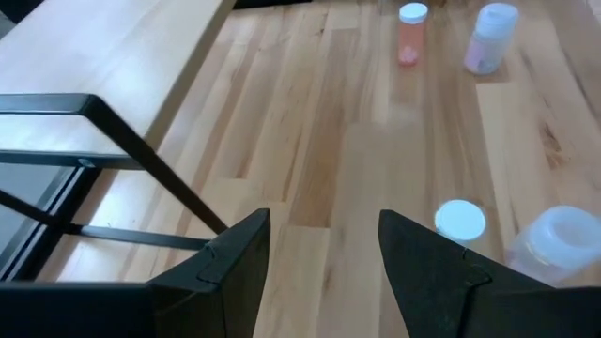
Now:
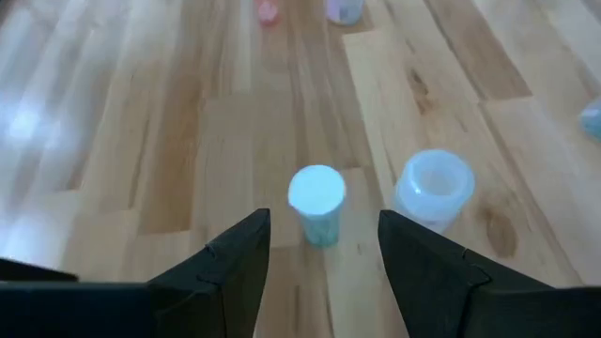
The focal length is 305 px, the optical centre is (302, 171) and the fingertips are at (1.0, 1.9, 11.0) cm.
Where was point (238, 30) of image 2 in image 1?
[379, 68]
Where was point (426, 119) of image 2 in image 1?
[556, 175]
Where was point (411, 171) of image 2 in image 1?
[548, 221]
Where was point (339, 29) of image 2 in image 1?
[473, 78]
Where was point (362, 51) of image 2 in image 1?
[495, 101]
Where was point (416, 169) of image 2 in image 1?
[553, 220]
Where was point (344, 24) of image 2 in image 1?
[479, 74]
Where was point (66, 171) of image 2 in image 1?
[235, 163]
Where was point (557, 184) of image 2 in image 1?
out of view
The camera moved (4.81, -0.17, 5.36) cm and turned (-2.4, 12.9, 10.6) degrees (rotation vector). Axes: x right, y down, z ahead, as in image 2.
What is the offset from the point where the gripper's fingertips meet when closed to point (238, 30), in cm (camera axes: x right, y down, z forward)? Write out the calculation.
Match in image 1: (379, 68)
Lens distortion: small
With the camera's turn undone = (379, 68) rotated by (2.4, -12.9, -10.6) degrees = (289, 50)
Parallax in x = 289 - 238 = 51 px
Pixels from centre = 289 - 302 = -13 px
Depth = (focal length * move right - pixels from centre * move ahead) / parallax = (305 * 4.81 - (-13) * 5.36) / 51 = (1467.05 - (-69.68)) / 51 = 1536.73 / 51 = 30.1 cm
Right of the camera = (x - centre x) * depth / focal length = (238 - 302) * 30.1 / 305 = -6.3 cm
Down from the camera = (y - centre y) * depth / focal length = (30 - 171) * 30.1 / 305 = -13.9 cm
From the fingertips = (right, down, depth) - fingertips = (-6.3, -13.9, 30.1) - (1.0, 1.9, 11.0) = (-7.3, -15.8, 19.1) cm
Would the fingertips close on that exact spot? no
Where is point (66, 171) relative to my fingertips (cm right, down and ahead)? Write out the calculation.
Match in image 1: (235, 163)
Lens distortion: small
With the camera's turn undone = (235, 163) rotated by (2.4, -12.9, -10.6) degrees = (157, 169)
Parallax in x = 157 - 66 = 91 px
Pixels from centre = 157 - 302 = -145 px
Depth = (focal length * move right - pixels from centre * move ahead) / parallax = (305 * 4.81 - (-145) * 5.36) / 91 = (1467.05 - (-777.2)) / 91 = 2244.25 / 91 = 24.7 cm
Right of the camera ≈ -19.4 cm
Down from the camera ≈ 0.0 cm
From the fingertips = (right, down, depth) - fingertips = (-19.4, 0.0, 24.7) - (1.0, 1.9, 11.0) = (-20.4, -1.9, 13.7) cm
Would the fingertips close on that exact spot? no
